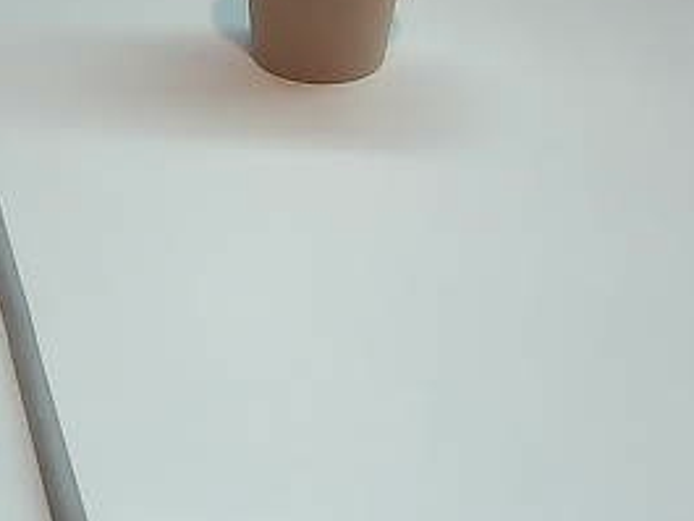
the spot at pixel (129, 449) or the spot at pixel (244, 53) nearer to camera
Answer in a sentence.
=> That's the spot at pixel (129, 449).
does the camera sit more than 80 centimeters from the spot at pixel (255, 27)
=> no
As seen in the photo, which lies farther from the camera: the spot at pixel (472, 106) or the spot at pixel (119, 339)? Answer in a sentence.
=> The spot at pixel (472, 106), it's more distant.
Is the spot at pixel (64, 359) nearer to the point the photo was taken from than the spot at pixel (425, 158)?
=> yes
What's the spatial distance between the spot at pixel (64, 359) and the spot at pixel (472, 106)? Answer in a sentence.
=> They're about 19.7 centimeters apart.
